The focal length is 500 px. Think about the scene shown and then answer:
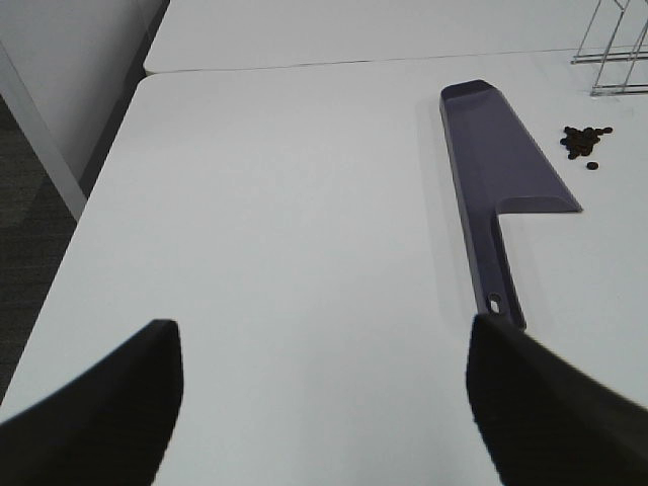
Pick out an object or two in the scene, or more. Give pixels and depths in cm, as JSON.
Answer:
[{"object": "dustpan", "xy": [502, 181], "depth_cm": 50.5}]

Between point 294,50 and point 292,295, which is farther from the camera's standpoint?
point 294,50

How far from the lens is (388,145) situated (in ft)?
1.823

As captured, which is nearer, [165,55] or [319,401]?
[319,401]

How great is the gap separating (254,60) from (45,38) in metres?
0.253

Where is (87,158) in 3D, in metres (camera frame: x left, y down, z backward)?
(0.294, -0.078, -0.631)

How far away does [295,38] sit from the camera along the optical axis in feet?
2.368

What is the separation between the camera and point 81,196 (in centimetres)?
61.4

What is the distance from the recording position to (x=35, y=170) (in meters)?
1.699

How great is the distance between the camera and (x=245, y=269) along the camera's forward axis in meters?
0.452

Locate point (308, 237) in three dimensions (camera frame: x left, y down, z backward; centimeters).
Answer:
(1.3, 1.6, -47.4)

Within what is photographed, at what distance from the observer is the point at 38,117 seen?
531 millimetres

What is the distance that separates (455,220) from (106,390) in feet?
1.400

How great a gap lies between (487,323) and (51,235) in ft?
5.335

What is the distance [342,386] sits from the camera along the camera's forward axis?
1.224 ft

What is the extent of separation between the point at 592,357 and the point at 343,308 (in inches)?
7.53

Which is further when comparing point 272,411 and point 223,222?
point 223,222

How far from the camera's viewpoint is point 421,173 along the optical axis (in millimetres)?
524
